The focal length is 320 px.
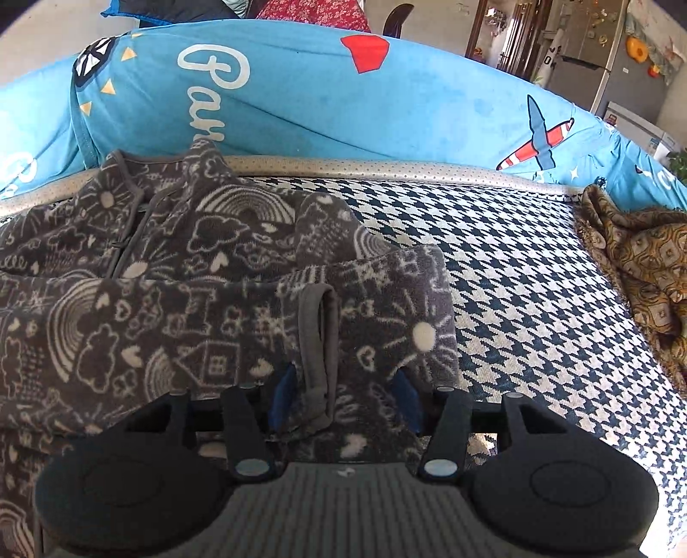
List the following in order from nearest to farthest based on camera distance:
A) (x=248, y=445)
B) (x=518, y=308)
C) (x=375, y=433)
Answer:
(x=248, y=445) < (x=375, y=433) < (x=518, y=308)

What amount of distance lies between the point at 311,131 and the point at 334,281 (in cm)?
22.5

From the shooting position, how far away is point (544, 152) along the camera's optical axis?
1.329ft

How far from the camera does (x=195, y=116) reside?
0.279 m

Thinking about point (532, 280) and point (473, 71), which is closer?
point (532, 280)

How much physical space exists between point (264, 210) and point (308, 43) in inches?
8.54

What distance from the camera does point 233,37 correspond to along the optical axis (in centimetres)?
24.5

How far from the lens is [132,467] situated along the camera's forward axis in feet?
0.159

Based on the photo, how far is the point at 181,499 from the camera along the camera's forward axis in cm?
4.4

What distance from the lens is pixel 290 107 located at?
0.302m

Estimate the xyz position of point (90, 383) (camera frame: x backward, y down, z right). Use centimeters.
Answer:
(-13.9, 5.0, -14.9)

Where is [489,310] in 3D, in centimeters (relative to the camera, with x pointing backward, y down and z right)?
(-23.3, 1.0, 11.3)

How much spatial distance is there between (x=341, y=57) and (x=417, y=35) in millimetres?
3507

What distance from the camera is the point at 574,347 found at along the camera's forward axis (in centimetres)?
22.0

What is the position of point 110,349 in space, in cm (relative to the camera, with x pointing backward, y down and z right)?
(-15.4, 3.1, -14.2)

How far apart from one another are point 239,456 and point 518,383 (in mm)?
197

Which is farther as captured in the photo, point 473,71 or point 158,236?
point 473,71

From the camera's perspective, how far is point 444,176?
36.0cm

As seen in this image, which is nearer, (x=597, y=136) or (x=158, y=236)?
(x=158, y=236)

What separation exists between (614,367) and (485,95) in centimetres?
36.9

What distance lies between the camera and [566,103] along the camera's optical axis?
37.5cm

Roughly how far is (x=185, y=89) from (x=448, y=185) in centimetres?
33.1

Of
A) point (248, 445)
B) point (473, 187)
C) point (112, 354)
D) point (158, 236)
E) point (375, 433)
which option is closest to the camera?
point (248, 445)
